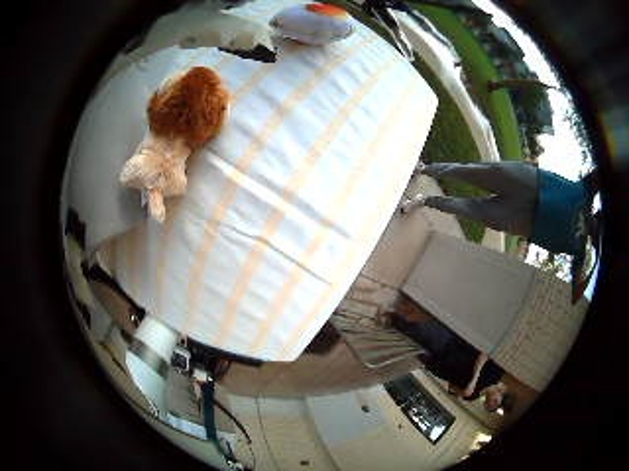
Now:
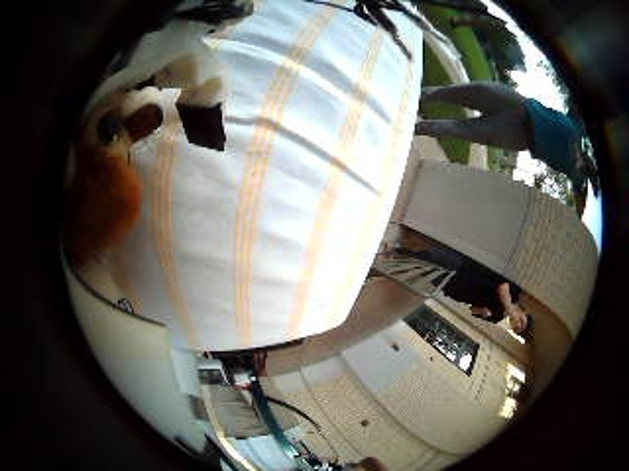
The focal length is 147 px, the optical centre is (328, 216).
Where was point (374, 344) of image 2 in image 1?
[343, 400]
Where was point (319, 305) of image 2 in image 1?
[274, 341]
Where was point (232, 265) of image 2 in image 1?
[228, 299]
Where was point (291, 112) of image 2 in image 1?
[276, 235]
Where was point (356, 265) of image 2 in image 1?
[307, 325]
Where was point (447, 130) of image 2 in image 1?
[457, 209]
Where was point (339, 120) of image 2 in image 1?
[306, 240]
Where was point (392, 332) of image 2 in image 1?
[366, 394]
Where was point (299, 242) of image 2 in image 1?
[268, 301]
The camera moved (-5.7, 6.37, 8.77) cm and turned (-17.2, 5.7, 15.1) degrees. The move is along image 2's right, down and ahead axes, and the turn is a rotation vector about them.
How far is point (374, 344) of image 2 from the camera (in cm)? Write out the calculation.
Same point in image 1: (343, 400)
Lens distortion: too large to triangulate
Depth ≈ 291.9 cm
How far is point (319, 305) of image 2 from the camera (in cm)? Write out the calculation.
Same point in image 1: (274, 341)
Lens distortion: too large to triangulate
Depth ≈ 17.5 cm
